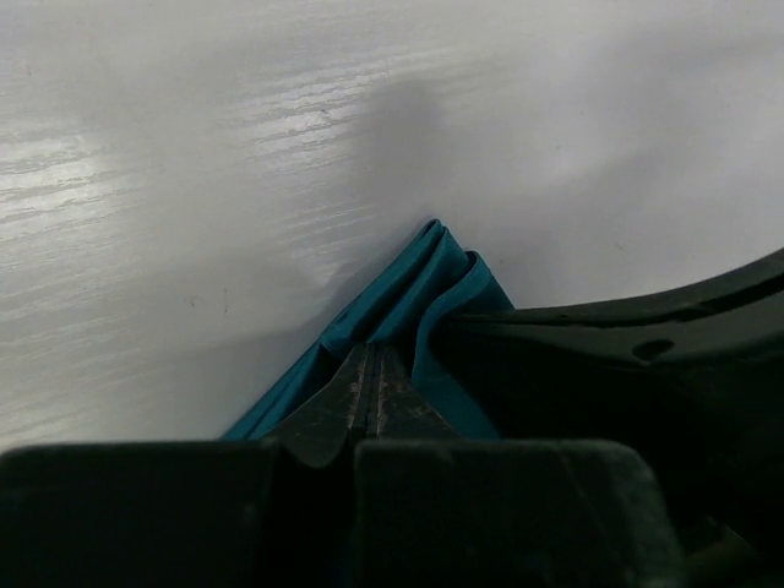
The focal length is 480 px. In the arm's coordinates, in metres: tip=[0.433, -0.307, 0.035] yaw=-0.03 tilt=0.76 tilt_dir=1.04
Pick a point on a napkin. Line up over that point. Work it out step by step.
Napkin: at (425, 273)
Where the gripper would land: (376, 353)
Offset right in the picture ≈ 0.021 m
Offset up in the picture ≈ 0.023 m
Picture right, in the arm's axes = (cos(yaw), sin(yaw)) = (cos(-0.03), sin(-0.03)) = (1.000, -0.030)
Picture up, in the arm's axes = (-sin(yaw), cos(yaw)) = (0.030, 1.000)
Move = offset right * picture right + offset up * picture up = 0.021 * (1.000, -0.030) + 0.023 * (0.030, 1.000) = (0.022, 0.022) m
Goal = tip + move = (0.433, -0.307) + (0.022, 0.022) = (0.455, -0.285) m
Length of the move = sqrt(0.022^2 + 0.022^2) = 0.031 m
Already lined up (within 0.02 m)? 0.031 >= 0.02, so no
